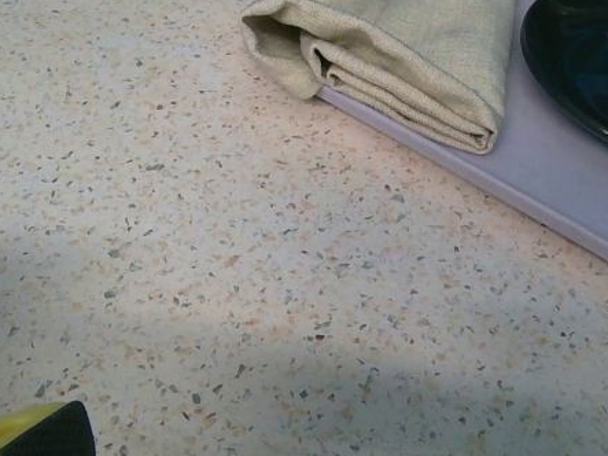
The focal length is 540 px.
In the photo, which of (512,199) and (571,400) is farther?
(512,199)

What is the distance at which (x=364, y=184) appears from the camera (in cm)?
22.2

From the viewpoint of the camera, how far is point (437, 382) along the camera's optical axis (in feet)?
0.555

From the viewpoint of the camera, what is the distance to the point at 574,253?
0.653ft

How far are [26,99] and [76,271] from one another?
0.348 ft

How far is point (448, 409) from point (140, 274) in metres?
0.115

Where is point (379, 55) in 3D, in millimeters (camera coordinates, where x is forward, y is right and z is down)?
(221, 31, -71)

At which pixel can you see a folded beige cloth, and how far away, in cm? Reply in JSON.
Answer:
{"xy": [413, 11], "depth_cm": 26.2}

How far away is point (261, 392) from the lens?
169 mm

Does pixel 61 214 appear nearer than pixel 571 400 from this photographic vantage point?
No

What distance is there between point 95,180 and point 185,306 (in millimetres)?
74

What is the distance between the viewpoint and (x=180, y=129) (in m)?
0.243

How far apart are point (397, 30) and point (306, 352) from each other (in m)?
0.163

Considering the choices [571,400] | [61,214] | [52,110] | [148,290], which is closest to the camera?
[571,400]

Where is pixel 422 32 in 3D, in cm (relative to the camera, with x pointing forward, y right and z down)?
(25.8, 5.7, -9.5)

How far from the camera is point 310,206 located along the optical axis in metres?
0.215

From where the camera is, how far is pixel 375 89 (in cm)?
23.0

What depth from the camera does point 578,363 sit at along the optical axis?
0.172 m
